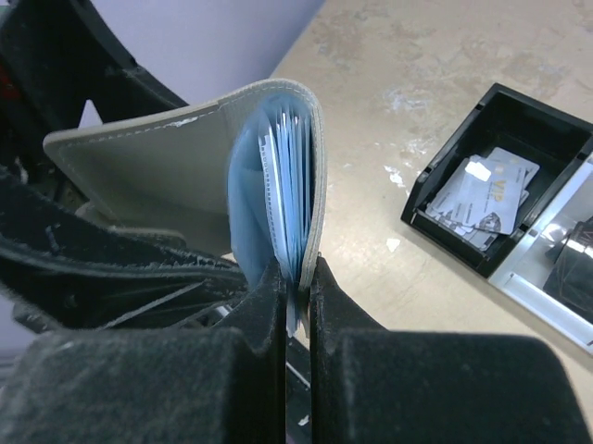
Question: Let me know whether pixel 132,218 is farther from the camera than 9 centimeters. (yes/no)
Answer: Yes

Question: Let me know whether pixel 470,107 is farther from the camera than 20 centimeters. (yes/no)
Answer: Yes

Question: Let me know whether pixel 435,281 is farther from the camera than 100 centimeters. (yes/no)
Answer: No

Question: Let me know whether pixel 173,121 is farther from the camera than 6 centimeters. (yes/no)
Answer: Yes

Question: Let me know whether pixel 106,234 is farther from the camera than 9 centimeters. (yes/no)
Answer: Yes

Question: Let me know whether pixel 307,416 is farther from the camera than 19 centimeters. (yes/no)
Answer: Yes

